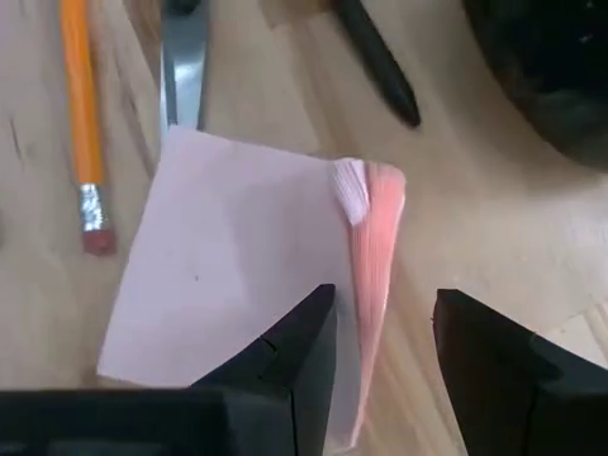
Distance from the pencil at <79, 103> to the point at <124, 397>? If something is missing from the image, reply "absent".
Answer:
Approx. 0.128 m
Please estimate how far the point at <335, 29> lies from the point at <566, 304>.
Answer:
Approx. 0.126 m
